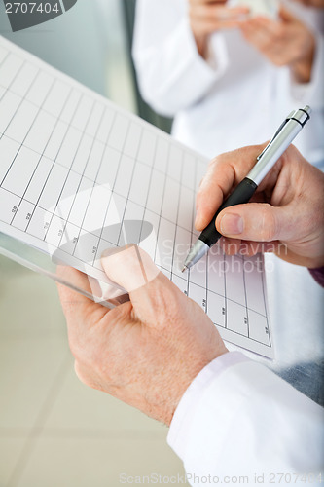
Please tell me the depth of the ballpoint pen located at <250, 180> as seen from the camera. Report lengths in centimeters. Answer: 43.0cm
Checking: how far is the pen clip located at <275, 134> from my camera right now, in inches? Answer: 17.1in
